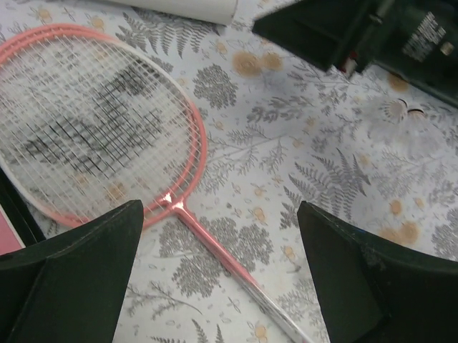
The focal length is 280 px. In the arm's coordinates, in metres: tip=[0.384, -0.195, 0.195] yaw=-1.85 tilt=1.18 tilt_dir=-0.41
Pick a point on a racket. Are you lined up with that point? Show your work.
Racket: at (102, 131)
Where the gripper would land if lowered vertically: (175, 232)
Offset right in the picture ≈ -0.087 m
Offset up in the picture ≈ 0.107 m
Picture right, in the arm's axes = (cos(yaw), sin(yaw)) = (cos(-1.85), sin(-1.85)) = (-0.276, -0.961)
Picture up, in the arm's axes = (-sin(yaw), cos(yaw)) = (0.961, -0.276)
Move = offset right × picture right + offset up × picture up = -0.087 × (-0.276, -0.961) + 0.107 × (0.961, -0.276) = (0.127, 0.054) m
Goal = tip + move = (0.384, -0.195) + (0.127, 0.054) = (0.511, -0.141) m
Distance to move = √(0.127² + 0.054²) = 0.138 m
Lined up (within 0.02 m)? 0.138 ≥ 0.02, so no
